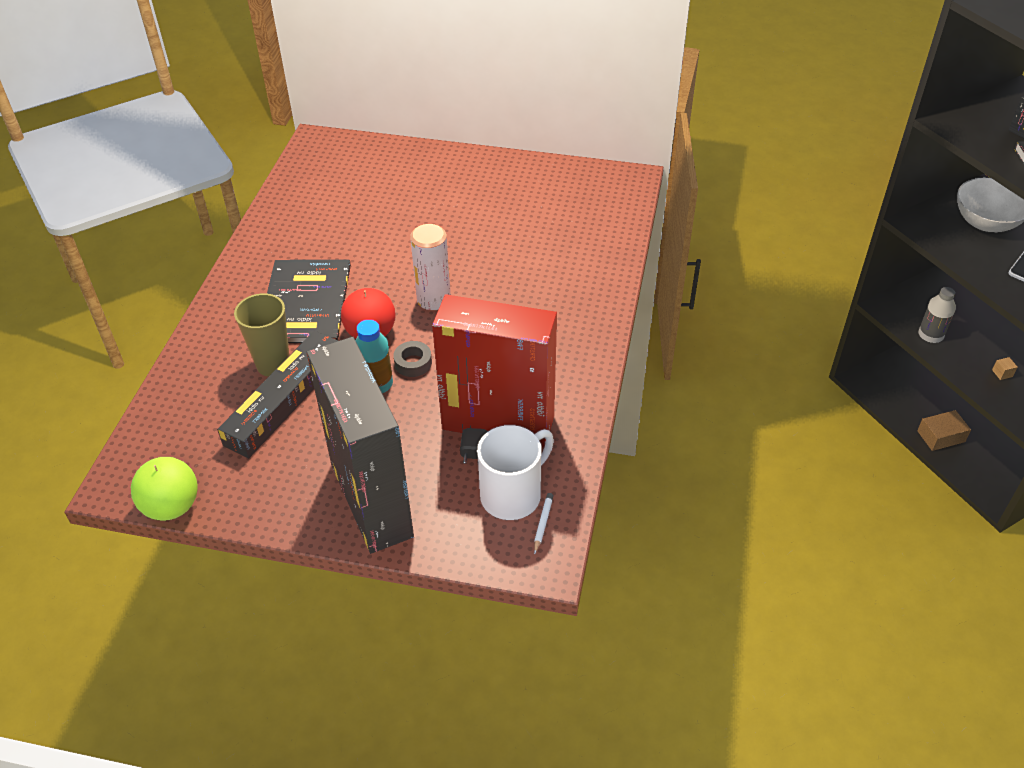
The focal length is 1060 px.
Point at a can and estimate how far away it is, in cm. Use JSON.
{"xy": [430, 265], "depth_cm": 156.5}
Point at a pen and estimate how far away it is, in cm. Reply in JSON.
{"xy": [543, 521], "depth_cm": 136.1}
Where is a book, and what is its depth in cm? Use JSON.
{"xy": [311, 295], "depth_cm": 164.8}
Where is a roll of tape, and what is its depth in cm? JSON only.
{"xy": [411, 351], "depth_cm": 156.8}
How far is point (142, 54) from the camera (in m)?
2.615
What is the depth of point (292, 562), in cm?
136.2
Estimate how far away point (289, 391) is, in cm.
147.8
